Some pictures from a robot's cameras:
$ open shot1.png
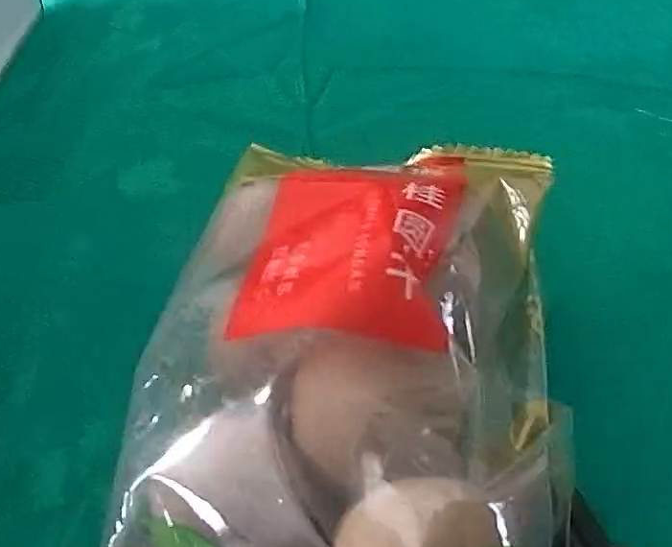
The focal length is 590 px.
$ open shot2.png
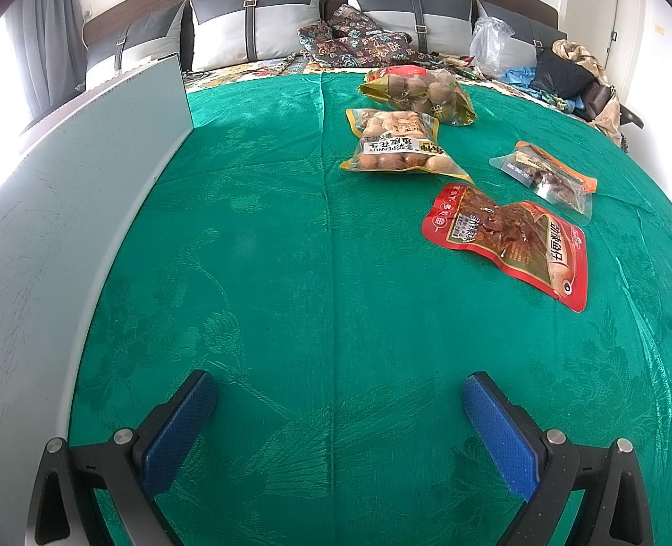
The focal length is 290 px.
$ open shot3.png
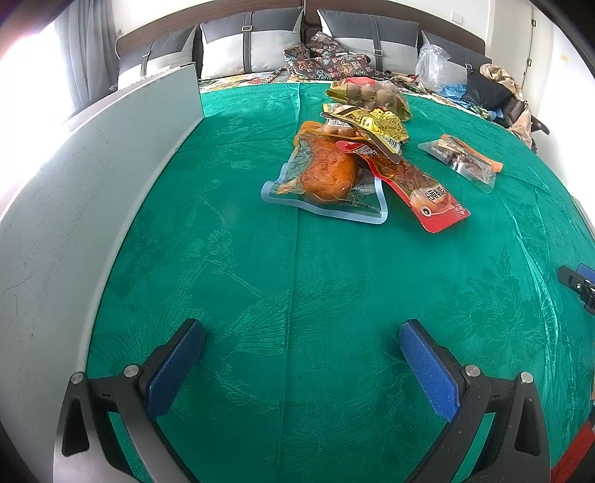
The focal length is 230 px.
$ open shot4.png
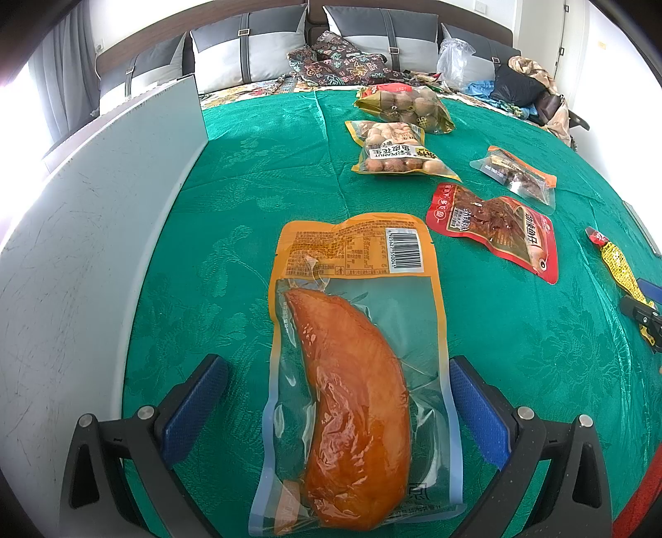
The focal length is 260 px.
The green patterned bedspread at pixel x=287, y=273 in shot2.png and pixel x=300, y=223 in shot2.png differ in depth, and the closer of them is the green patterned bedspread at pixel x=287, y=273 in shot2.png.
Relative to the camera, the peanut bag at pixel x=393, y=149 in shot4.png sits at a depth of 19.5 cm.
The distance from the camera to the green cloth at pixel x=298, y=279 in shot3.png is 13.4 cm.
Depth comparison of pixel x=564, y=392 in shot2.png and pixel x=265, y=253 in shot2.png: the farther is pixel x=265, y=253 in shot2.png.
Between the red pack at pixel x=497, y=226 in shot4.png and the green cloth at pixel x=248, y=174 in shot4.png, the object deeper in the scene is the green cloth.
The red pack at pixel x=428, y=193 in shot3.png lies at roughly 15.2 cm from the camera.
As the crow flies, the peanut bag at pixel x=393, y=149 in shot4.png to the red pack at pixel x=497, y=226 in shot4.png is 10.8 cm.
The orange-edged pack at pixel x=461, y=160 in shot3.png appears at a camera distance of 20.8 cm.
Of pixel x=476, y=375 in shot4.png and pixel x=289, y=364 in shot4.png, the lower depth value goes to pixel x=476, y=375 in shot4.png.
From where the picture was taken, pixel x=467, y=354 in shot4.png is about 11.7 cm away.
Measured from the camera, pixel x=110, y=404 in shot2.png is 10.1 cm away.
